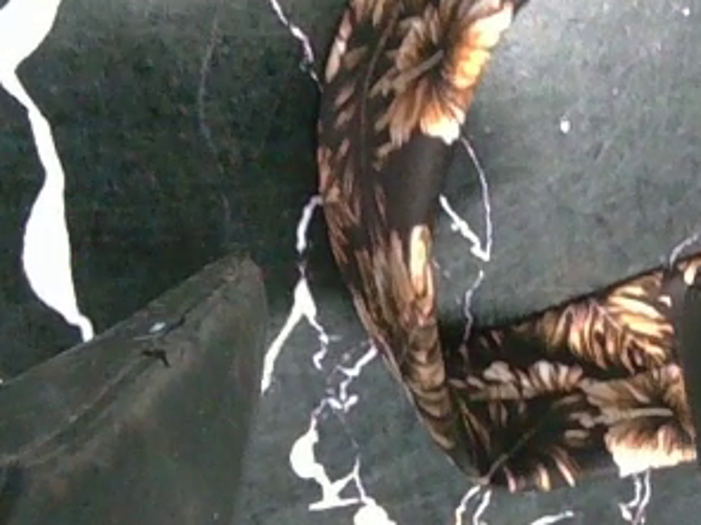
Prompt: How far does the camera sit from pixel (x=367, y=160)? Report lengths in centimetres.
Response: I'd estimate 13.7 cm.

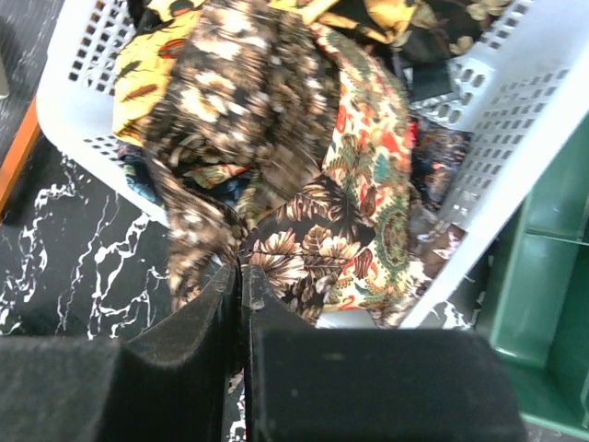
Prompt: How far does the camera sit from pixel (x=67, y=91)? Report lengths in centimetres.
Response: I'd estimate 32.6 cm.

